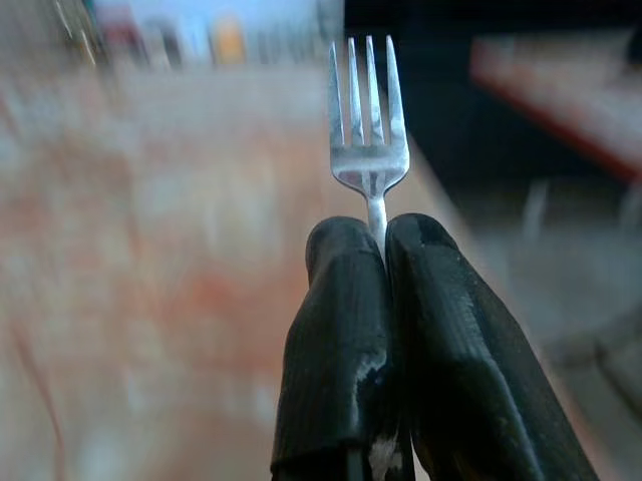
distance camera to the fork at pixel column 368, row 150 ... 12 cm.
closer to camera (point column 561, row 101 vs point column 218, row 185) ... Point column 218, row 185.
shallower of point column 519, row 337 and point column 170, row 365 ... Point column 519, row 337.
